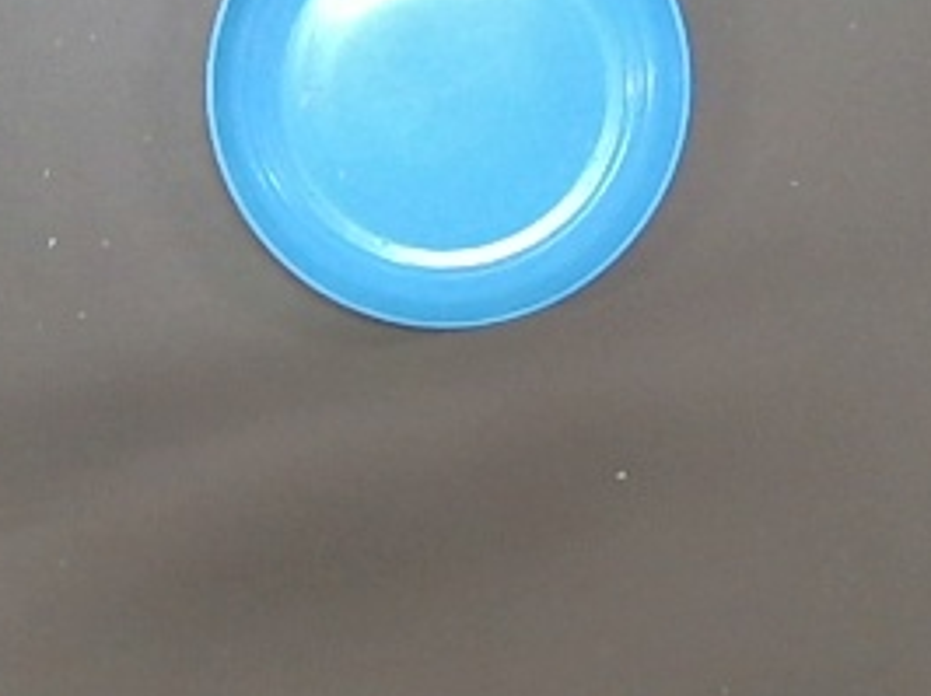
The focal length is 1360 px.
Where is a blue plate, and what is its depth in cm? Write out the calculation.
Position in the image: (453, 47)
Opposite edges: (208, 85), (687, 85)
Apparent size = 687 - 208 = 479 px
Physical size: about 19.8 cm
Distance from the camera = focal length * physical size / apparent size = 1360 * 19.8 / 479 = 56.2 cm
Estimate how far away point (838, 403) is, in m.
0.602
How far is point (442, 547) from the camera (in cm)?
60.5
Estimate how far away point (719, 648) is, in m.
0.616
